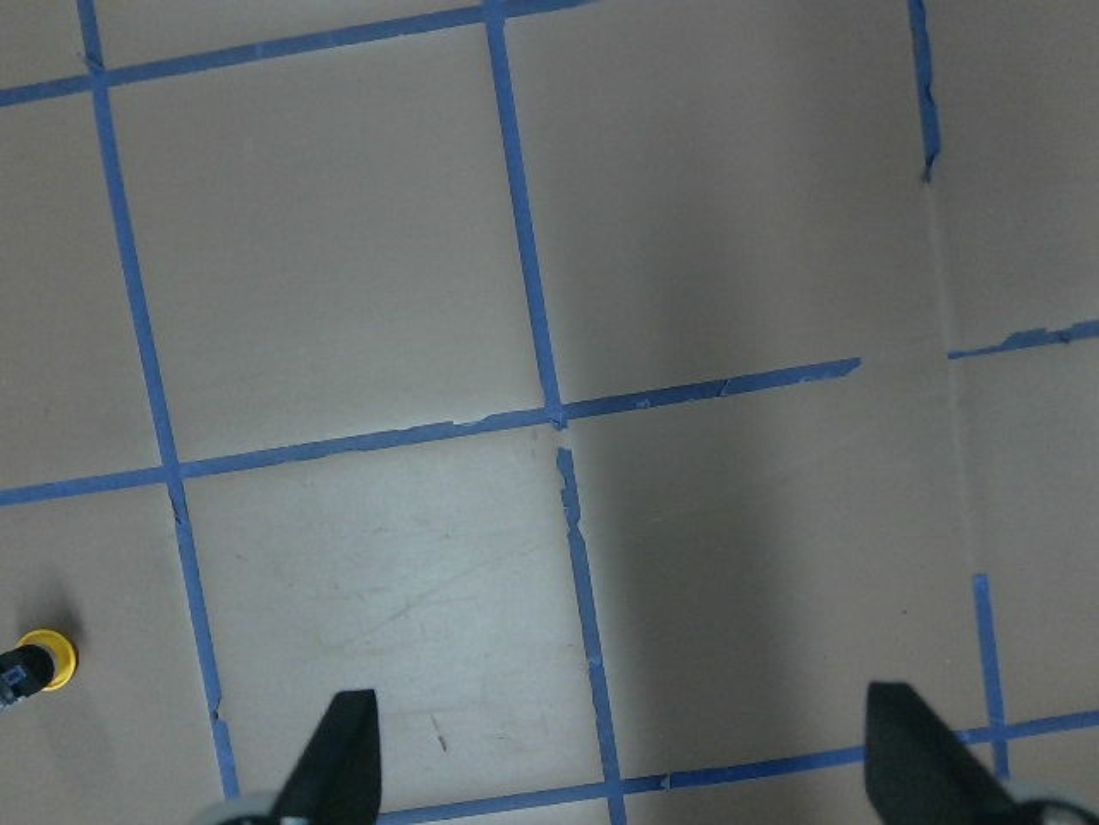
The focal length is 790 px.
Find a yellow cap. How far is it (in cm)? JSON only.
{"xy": [59, 648], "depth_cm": 49.0}
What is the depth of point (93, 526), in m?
0.493
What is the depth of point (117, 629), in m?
0.498
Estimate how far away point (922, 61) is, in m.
0.462
